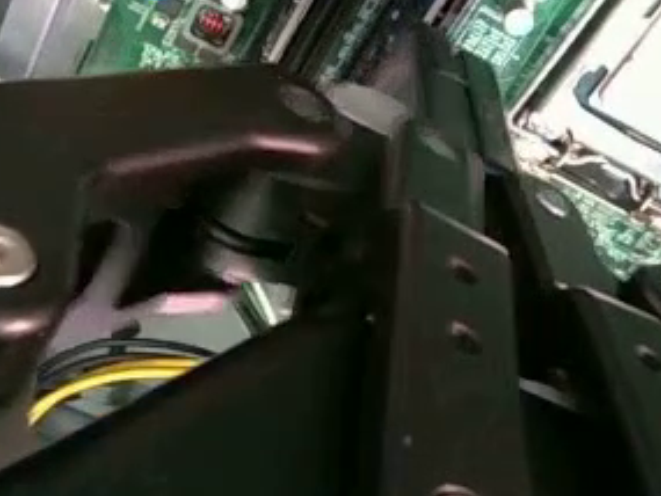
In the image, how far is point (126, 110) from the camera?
99mm

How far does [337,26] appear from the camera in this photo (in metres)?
0.195

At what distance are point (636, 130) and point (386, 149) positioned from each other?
104 mm

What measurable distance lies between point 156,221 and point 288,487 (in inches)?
1.61

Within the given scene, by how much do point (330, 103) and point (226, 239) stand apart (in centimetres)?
2.3

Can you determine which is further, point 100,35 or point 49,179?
point 100,35

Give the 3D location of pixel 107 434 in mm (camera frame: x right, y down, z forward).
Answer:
(-17, 14, 71)

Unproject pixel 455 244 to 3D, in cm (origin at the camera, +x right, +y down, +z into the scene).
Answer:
(1.4, 0.0, 10.0)

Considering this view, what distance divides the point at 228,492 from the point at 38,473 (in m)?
0.014

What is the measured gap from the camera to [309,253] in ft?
0.381

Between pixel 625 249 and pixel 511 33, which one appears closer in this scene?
pixel 511 33

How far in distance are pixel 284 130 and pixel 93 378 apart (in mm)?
123

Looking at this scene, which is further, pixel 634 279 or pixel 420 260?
pixel 634 279

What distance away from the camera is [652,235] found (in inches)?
8.98

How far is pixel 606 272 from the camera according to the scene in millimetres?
121

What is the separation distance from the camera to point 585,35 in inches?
7.63

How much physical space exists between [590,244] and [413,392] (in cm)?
5.8

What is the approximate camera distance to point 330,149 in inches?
4.45

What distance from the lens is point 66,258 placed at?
0.256 feet

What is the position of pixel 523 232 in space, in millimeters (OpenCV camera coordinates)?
(25, -2, 120)

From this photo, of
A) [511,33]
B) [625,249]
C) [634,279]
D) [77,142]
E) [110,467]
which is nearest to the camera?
[110,467]

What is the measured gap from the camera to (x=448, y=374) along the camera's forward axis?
8.0cm

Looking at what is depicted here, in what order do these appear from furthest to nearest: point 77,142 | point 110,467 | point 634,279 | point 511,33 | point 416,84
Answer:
point 511,33
point 416,84
point 634,279
point 77,142
point 110,467
